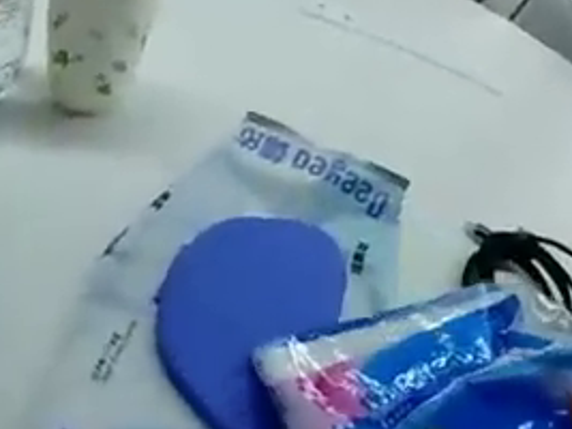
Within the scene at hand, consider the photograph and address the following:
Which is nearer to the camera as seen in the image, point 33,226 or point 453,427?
point 453,427

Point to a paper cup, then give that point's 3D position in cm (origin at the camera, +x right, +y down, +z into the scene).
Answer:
(99, 26), at (-9.3, -9.3, 19.6)

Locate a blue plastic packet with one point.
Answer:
[450,395]

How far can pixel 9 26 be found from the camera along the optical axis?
0.199 m

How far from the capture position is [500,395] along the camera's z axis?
6.06 inches

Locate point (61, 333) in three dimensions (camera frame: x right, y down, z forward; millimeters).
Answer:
(-89, 42, 157)

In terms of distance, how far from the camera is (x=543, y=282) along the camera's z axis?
271 millimetres

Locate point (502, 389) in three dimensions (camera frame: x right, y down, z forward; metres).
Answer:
(0.085, 0.068, 0.154)

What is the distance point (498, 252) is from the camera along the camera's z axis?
0.261m

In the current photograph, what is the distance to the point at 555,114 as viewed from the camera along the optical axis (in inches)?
23.82

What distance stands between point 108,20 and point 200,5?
0.219 meters

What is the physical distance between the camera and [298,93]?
1.091ft

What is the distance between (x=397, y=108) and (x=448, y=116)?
0.067 m

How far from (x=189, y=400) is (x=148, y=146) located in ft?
0.469

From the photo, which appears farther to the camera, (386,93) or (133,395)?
(386,93)

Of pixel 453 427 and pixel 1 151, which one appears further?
pixel 1 151

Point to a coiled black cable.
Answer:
[543, 267]

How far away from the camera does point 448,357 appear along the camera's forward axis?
167 mm

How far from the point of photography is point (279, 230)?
21.4 cm
